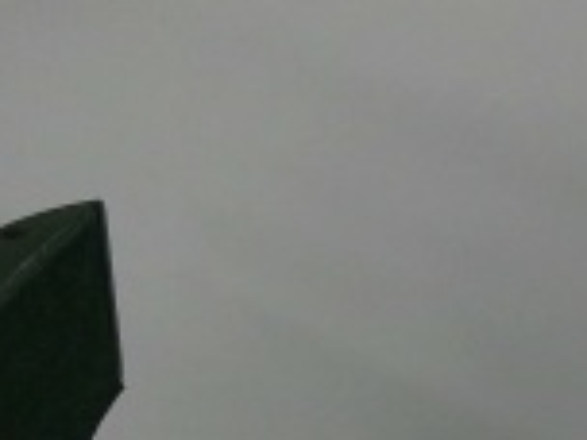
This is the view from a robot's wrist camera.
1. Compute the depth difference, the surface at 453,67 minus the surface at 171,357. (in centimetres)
About 3.9 cm further away.
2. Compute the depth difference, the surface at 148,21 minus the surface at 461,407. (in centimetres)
About 6.6 cm further away.
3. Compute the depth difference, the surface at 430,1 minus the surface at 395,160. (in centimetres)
About 3.0 cm further away.
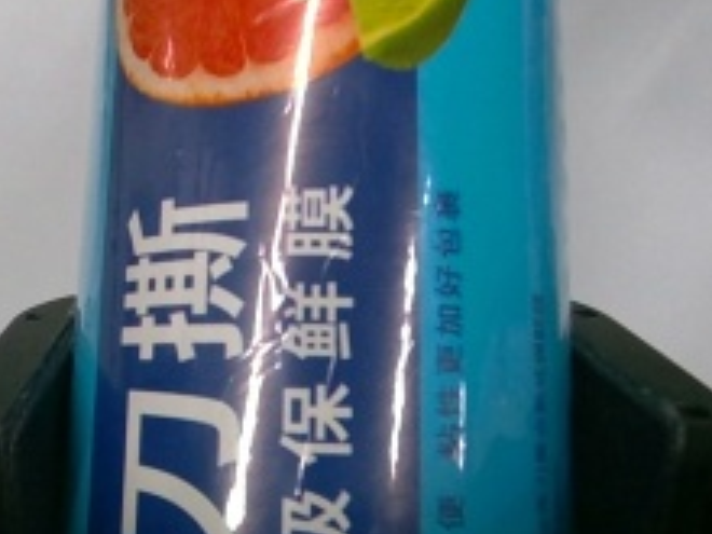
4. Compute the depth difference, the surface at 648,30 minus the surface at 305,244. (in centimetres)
About 21.7 cm further away.
